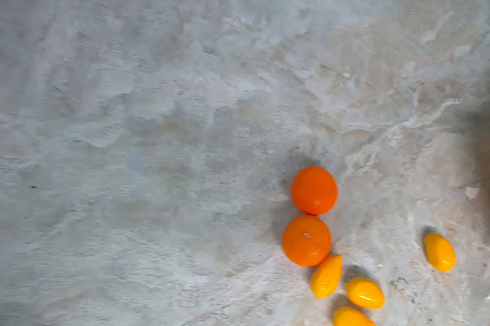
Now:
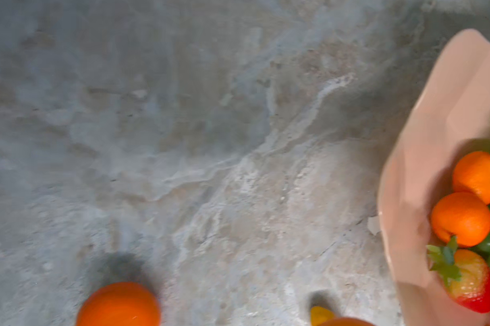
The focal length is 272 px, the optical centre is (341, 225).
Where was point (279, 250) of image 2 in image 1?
[408, 189]
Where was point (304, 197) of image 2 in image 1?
[428, 160]
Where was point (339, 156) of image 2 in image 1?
[451, 142]
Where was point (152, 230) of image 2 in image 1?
[335, 150]
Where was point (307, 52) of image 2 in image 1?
[438, 81]
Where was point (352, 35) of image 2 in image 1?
[464, 79]
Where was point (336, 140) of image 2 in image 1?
[450, 132]
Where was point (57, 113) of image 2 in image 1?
[302, 72]
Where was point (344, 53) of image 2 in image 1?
[458, 87]
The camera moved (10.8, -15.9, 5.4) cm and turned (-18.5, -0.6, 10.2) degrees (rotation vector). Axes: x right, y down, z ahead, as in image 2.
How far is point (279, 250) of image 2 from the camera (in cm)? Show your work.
Same point in image 1: (408, 189)
Lens distortion: small
With the camera's turn undone = (408, 189) rotated by (18.5, 0.6, -10.2) degrees = (402, 79)
Disparity in y = 79 - 250 = -171 px
Pixels from centre = 79 - 225 = -146 px
Depth = (focal length * move down - pixels from centre * move ahead) / disparity = (272 * (-15.9) - (-146) * 5.4) / (-171) = (-4324.8 - (-788.4)) / (-171) = -3536.4 / (-171) = 20.7 cm
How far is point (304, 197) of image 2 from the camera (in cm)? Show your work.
Same point in image 1: (428, 160)
Lens distortion: small
With the camera's turn undone = (428, 160) rotated by (18.5, 0.6, -10.2) degrees = (421, 37)
Disparity in y = 37 - 197 = -160 px
Pixels from centre = 37 - 225 = -188 px
Depth = (focal length * move down - pixels from centre * move ahead) / disparity = (272 * (-15.9) - (-188) * 5.4) / (-160) = (-4324.8 - (-1015.2)) / (-160) = -3309.6 / (-160) = 20.7 cm
